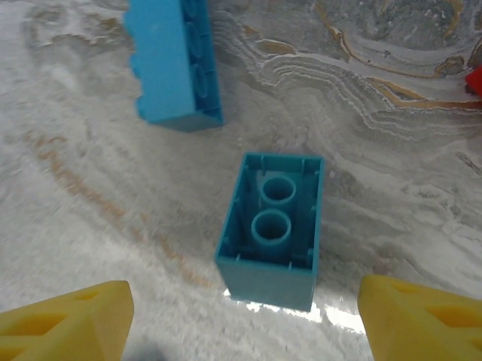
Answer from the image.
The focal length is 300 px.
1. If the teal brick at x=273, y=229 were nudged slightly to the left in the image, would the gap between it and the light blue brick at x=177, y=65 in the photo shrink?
Yes
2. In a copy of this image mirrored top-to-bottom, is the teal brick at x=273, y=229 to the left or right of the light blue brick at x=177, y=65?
Right
